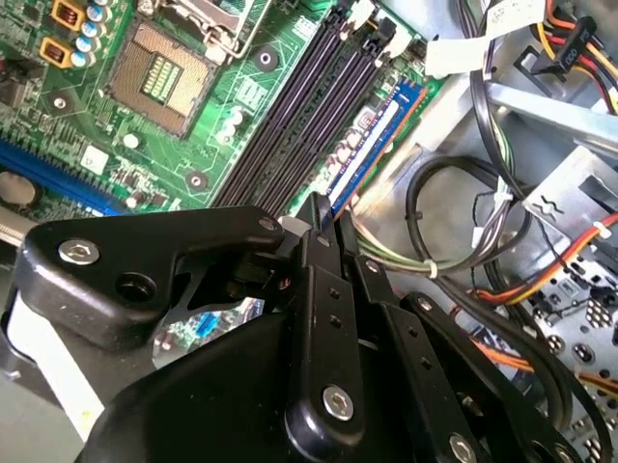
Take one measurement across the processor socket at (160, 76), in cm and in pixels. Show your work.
True size ≈ 4.0 cm
Edge pixels: (140, 113), (180, 43)
Apparent size = √((180 - 140)² + (113 - 43)²) = 81 px
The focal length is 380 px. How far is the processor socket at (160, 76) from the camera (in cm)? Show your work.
Distance from the camera = focal length × true size / apparent size = 380 × 4.0 / 81 = 18.8 cm
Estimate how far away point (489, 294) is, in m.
0.229
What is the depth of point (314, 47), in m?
0.178
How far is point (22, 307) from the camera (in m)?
0.069
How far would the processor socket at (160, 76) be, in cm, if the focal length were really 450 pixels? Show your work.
Distance from the camera = focal length × true size / apparent size = 450 × 4.0 / 81 = 22.2 cm
